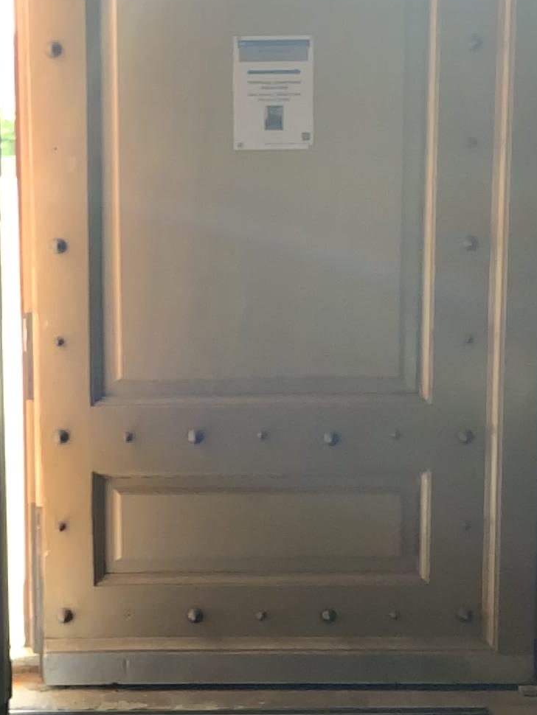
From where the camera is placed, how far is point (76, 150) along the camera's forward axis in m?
3.09

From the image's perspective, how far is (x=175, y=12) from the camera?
3018 mm

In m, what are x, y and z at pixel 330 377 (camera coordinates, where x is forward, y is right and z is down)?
(3.25, 0.17, 0.05)

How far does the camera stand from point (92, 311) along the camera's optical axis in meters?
3.18

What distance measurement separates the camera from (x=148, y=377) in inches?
127

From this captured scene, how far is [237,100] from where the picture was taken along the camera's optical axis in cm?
308

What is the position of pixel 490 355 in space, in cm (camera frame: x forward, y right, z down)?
(324, 59, -1)

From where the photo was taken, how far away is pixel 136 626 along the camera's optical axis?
3342 millimetres

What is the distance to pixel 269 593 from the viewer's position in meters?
3.35

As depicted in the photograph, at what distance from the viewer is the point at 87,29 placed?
9.90ft

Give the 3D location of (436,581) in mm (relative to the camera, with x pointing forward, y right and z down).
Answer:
(3380, 455, 611)

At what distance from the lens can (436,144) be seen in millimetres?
3130
